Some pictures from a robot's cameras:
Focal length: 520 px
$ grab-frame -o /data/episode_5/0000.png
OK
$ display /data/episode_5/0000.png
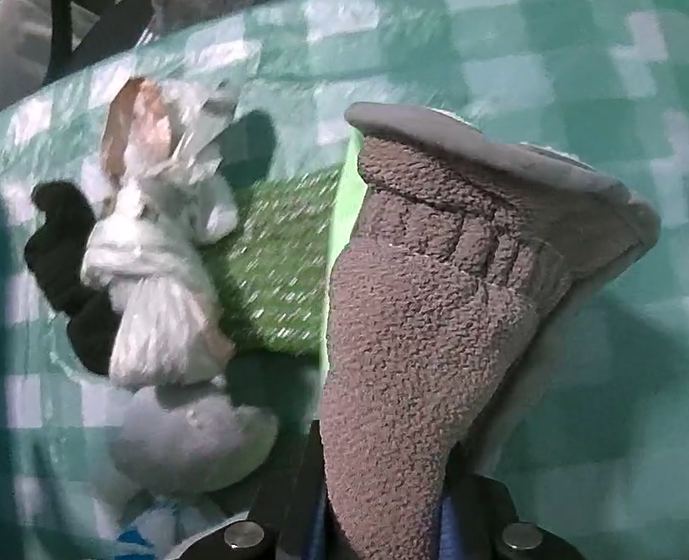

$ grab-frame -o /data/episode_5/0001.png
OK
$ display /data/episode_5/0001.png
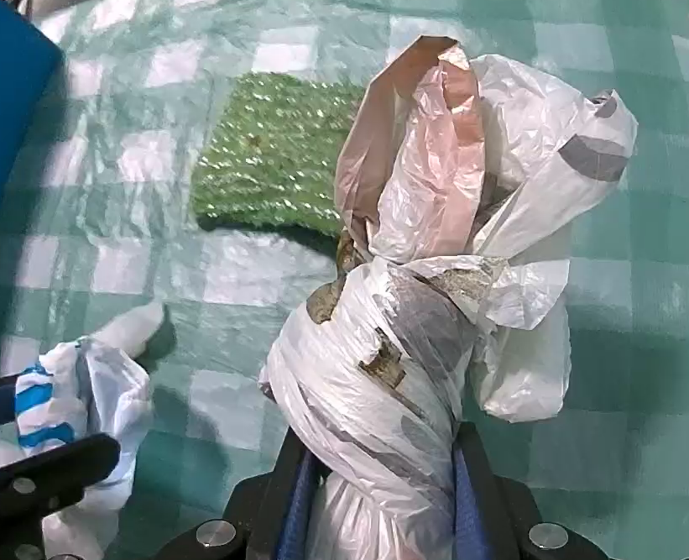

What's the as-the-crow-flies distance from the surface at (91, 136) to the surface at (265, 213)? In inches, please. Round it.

6 inches

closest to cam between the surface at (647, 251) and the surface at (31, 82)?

The surface at (647, 251)

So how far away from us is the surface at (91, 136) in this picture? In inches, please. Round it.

11 inches

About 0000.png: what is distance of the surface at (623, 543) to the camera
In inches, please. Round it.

7 inches

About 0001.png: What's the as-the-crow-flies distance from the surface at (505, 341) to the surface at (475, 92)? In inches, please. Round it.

2 inches

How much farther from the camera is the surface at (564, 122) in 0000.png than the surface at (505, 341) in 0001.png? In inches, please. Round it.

4 inches

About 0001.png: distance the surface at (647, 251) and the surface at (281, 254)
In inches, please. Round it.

6 inches

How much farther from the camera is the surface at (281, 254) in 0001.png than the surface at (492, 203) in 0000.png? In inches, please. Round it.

5 inches

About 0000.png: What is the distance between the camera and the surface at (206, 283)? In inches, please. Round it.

8 inches

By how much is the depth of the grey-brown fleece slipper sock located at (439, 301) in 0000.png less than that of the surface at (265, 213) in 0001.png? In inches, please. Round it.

5 inches

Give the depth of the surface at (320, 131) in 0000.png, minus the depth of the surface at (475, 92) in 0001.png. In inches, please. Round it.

5 inches

